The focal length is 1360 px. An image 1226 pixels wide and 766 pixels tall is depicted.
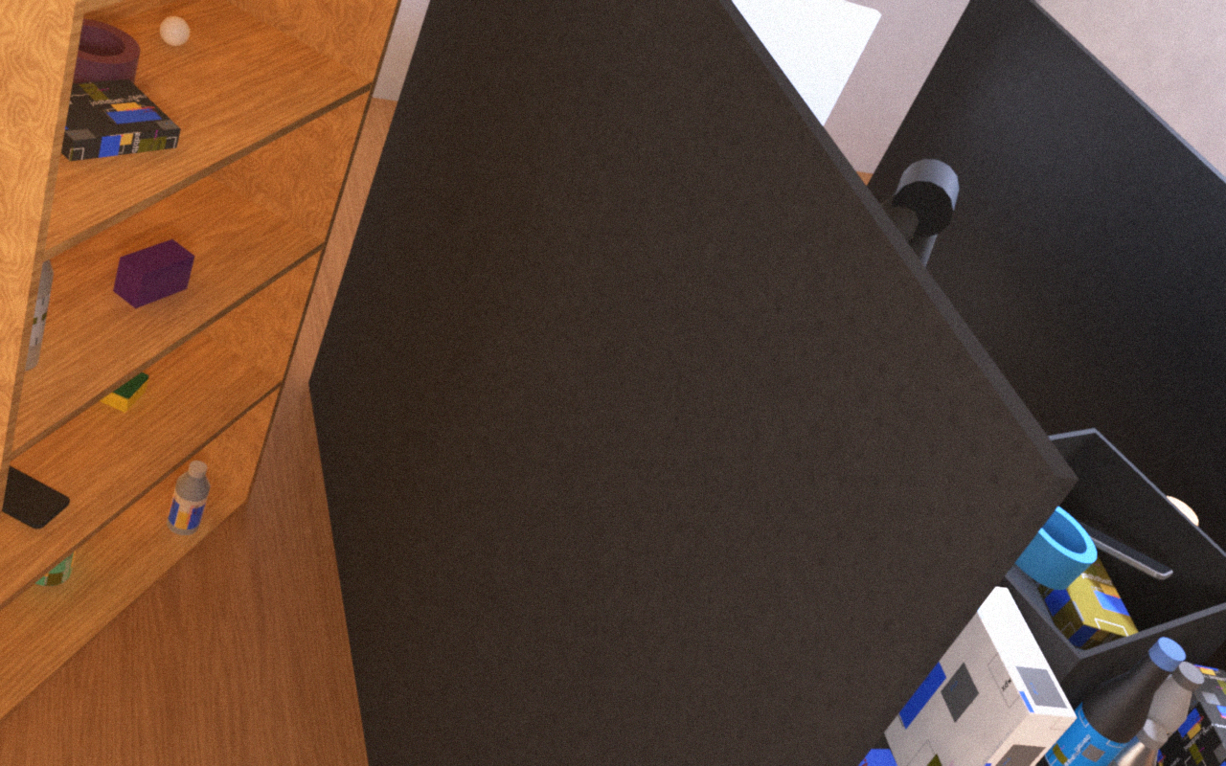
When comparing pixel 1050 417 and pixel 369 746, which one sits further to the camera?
pixel 1050 417

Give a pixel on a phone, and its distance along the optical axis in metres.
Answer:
[1126,553], 1.653 metres

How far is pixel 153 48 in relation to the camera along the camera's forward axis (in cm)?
188.1

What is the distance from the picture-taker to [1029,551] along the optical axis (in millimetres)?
1566

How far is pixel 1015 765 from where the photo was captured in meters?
1.32

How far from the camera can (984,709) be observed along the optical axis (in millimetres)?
1327

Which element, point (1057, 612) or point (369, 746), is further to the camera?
point (369, 746)

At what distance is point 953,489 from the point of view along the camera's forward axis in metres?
1.01

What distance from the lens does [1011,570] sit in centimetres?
179.8

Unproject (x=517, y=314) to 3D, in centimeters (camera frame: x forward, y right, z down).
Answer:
(184.4, -12.9, -9.3)

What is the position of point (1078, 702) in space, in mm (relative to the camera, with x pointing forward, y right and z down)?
(1529, 521, 358)

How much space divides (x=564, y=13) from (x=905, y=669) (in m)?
1.09

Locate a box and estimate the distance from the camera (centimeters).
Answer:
(984,698), 133.0 centimeters

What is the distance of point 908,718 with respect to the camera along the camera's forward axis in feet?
4.71

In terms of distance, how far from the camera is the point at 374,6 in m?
1.99

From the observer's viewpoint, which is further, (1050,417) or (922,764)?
(1050,417)

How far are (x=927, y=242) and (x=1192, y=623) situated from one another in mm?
613

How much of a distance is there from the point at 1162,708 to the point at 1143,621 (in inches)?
12.97

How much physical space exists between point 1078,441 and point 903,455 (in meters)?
0.84
